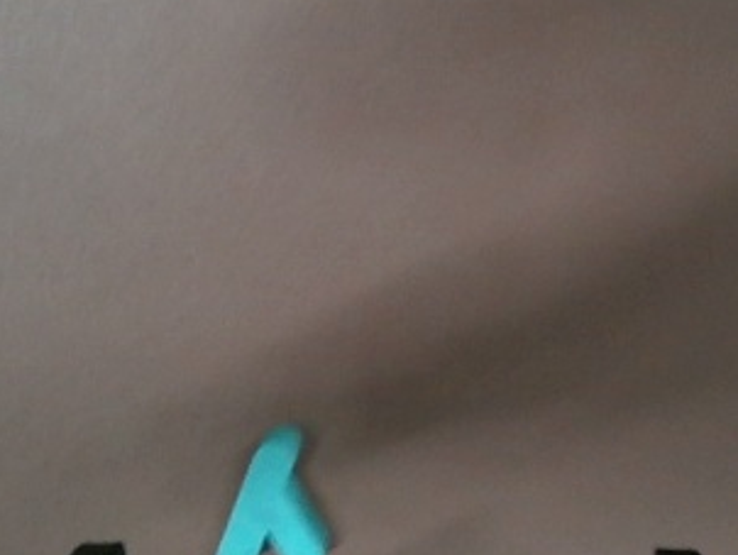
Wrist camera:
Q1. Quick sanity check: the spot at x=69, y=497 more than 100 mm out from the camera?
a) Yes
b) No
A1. a

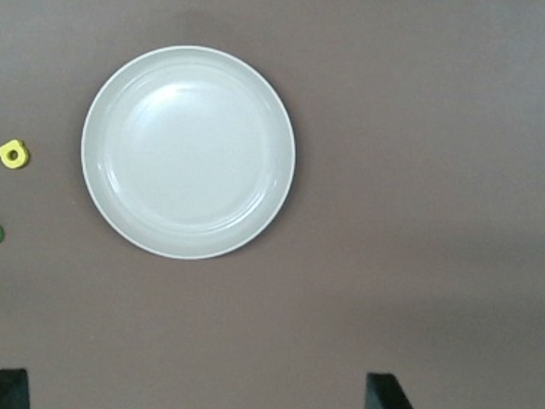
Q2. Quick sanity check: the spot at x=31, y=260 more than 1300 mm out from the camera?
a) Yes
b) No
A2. b

